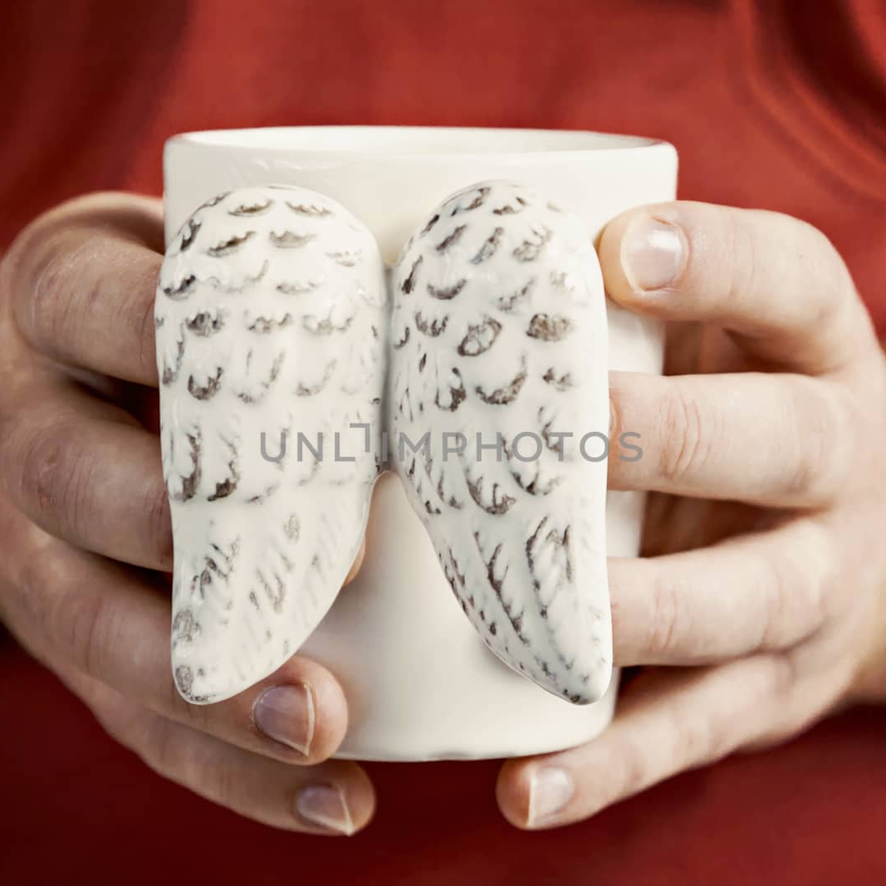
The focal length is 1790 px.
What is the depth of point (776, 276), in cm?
32.0
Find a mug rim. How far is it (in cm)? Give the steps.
Position in the image: (414, 141)
Edge pixels: (167, 141), (669, 145)
Size in pixels = sqrt((669 - 167)^2 + (145 - 141)^2) = 502 px
Actual size ≈ 9.6 cm
Depth = focal length * actual size / size in pixels = 1790 * 9.6 / 502 = 34.2 cm
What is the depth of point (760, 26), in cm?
44.2
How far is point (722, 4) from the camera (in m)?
0.434
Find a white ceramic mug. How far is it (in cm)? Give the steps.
Position in the image: (402, 573)
Edge pixels: (423, 132), (450, 753)
Size in pixels = sqrt((450 - 423)^2 + (753 - 132)^2) = 622 px
Actual size ≈ 10.5 cm
Depth = focal length * actual size / size in pixels = 1790 * 10.5 / 622 = 30.2 cm
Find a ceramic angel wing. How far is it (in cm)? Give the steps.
Position in the image: (510, 425)
Edge pixels: (474, 186), (554, 692)
Size in pixels = sqrt((554 - 474)^2 + (692 - 186)^2) = 512 px
Actual size ≈ 7.5 cm
Depth = focal length * actual size / size in pixels = 1790 * 7.5 / 512 = 26.2 cm
